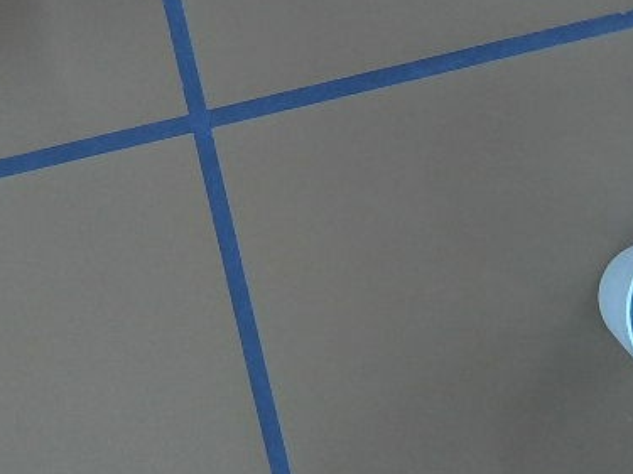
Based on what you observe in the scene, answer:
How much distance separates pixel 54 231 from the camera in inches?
16.97

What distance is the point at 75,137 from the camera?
1.408ft

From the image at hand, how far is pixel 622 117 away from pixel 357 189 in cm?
14.7

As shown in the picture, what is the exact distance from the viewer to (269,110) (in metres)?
0.420

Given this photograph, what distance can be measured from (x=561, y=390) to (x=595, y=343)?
3.1 cm

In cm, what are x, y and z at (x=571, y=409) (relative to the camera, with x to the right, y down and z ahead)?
(13.5, 9.1, 41.2)

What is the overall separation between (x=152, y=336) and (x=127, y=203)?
2.84 inches

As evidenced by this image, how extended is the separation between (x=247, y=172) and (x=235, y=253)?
44 millimetres

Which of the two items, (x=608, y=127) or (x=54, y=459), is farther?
(x=54, y=459)

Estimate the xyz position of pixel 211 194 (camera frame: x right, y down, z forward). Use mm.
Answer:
(-55, -23, 424)

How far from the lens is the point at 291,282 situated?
42.2 centimetres

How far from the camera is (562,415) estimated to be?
0.412m

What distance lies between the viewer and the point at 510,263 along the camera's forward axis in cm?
41.2

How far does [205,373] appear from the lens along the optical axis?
426mm

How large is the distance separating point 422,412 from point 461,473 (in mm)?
38

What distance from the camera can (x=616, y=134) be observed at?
40.6 centimetres

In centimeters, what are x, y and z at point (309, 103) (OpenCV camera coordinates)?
(-0.4, -7.1, 41.9)

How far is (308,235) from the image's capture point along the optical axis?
420mm

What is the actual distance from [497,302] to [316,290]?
96 mm
